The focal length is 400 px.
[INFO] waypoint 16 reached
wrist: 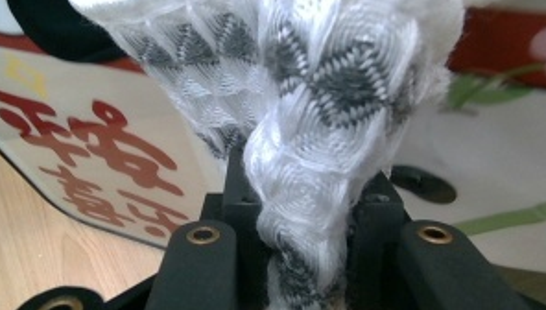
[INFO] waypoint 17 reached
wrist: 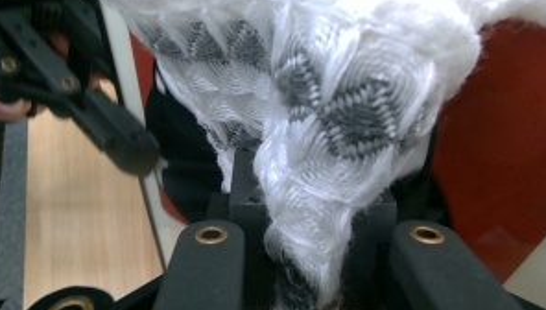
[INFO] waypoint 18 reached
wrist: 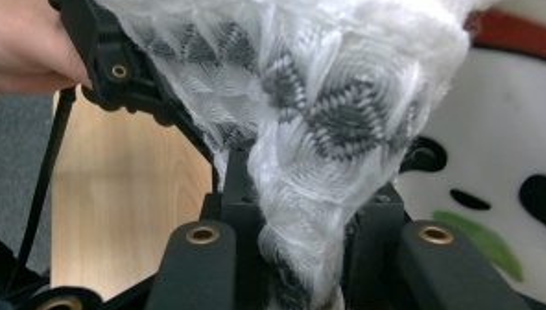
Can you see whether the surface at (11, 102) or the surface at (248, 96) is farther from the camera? surface at (11, 102)
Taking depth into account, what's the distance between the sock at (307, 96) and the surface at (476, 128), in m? 0.042
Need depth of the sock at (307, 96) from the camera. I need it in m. 0.062
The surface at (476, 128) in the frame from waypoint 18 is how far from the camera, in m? 0.083
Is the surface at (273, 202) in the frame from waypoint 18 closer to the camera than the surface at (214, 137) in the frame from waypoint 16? Yes.
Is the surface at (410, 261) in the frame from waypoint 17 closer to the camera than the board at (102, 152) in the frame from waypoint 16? Yes.
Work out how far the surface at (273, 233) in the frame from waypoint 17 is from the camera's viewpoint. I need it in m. 0.076
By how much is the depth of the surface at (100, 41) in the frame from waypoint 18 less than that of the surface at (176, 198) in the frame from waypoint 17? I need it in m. 0.045
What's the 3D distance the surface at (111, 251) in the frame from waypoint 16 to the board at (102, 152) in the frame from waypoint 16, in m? 0.112
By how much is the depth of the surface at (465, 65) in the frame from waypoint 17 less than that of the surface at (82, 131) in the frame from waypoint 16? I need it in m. 0.102
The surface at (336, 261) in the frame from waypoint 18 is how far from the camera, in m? 0.077
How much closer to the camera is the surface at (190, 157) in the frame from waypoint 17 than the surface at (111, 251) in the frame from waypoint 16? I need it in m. 0.091
